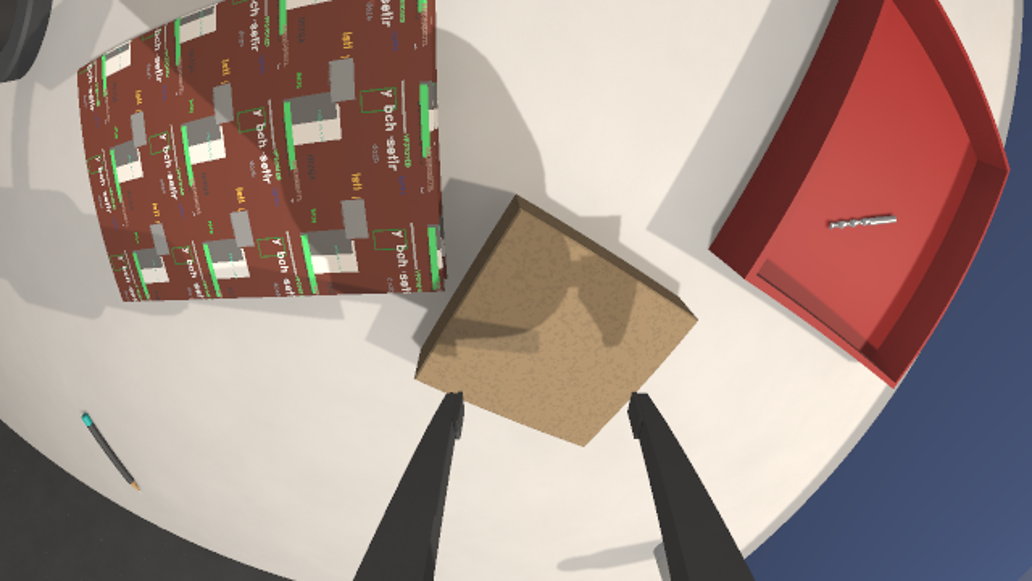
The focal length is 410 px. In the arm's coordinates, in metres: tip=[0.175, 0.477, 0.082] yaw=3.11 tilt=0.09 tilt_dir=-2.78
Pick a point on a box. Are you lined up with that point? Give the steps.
Box: pixel (552, 328)
Going straight down, the gripper lands at: (538, 357)
Offset right in the image: about 0.006 m
Offset up in the image: about 0.015 m
Image right, in the arm's axes = (cos(yaw), sin(yaw)) = (cos(3.11), sin(3.11)) = (-1.000, 0.032)
Image up, in the arm's axes = (-sin(yaw), cos(yaw)) = (-0.032, -1.000)
Move = offset right * image right + offset up * image up = 0.006 * (-1.000, 0.032) + 0.015 * (-0.032, -1.000) = (-0.006, -0.015) m
New position = tip + move = (0.175, 0.477) + (-0.006, -0.015) = (0.169, 0.462) m
Length of the move = sqrt((-0.006)^2 + (-0.015)^2) = 0.016 m
Lined up (within 0.02 m)? 0.016 < 0.02, so yes
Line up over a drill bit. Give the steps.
Drill bit: pixel (865, 221)
Going straight down, the gripper lands at: (538, 357)
Offset right in the image: about 0.199 m
Offset up in the image: about 0.063 m
Image right, in the arm's axes = (cos(yaw), sin(yaw)) = (cos(3.11), sin(3.11)) = (-1.000, 0.032)
Image up, in the arm's axes = (-sin(yaw), cos(yaw)) = (-0.032, -1.000)
Move = offset right * image right + offset up * image up = 0.199 * (-1.000, 0.032) + 0.063 * (-0.032, -1.000) = (-0.201, -0.057) m
New position = tip + move = (0.175, 0.477) + (-0.201, -0.057) = (-0.026, 0.420) m
Length of the move = sqrt((-0.201)^2 + (-0.057)^2) = 0.209 m
Lined up already (within 0.02 m)? 0.209 >= 0.02, so no
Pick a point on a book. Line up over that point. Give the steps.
Book: pixel (270, 152)
Going straight down, the gripper lands at: (538, 357)
Offset right in the image: about -0.111 m
Offset up in the image: about 0.094 m
Image right, in the arm's axes = (cos(yaw), sin(yaw)) = (cos(3.11), sin(3.11)) = (-1.000, 0.032)
Image up, in the arm's axes = (-sin(yaw), cos(yaw)) = (-0.032, -1.000)
Move = offset right * image right + offset up * image up = -0.111 * (-1.000, 0.032) + 0.094 * (-0.032, -1.000) = (0.108, -0.098) m
New position = tip + move = (0.175, 0.477) + (0.108, -0.098) = (0.283, 0.379) m
Length of the move = sqrt(0.108^2 + (-0.098)^2) = 0.146 m
Lined up already (within 0.02 m)? 0.146 >= 0.02, so no
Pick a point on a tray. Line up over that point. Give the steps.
Tray: pixel (873, 178)
Going straight down, the gripper lands at: (538, 357)
Offset right in the image: about 0.202 m
Offset up in the image: about 0.089 m
Image right, in the arm's axes = (cos(yaw), sin(yaw)) = (cos(3.11), sin(3.11)) = (-1.000, 0.032)
Image up, in the arm's axes = (-sin(yaw), cos(yaw)) = (-0.032, -1.000)
Move = offset right * image right + offset up * image up = 0.202 * (-1.000, 0.032) + 0.089 * (-0.032, -1.000) = (-0.205, -0.083) m
New position = tip + move = (0.175, 0.477) + (-0.205, -0.083) = (-0.030, 0.394) m
Length of the move = sqrt((-0.205)^2 + (-0.083)^2) = 0.221 m
Lined up already (within 0.02 m)? 0.221 >= 0.02, so no
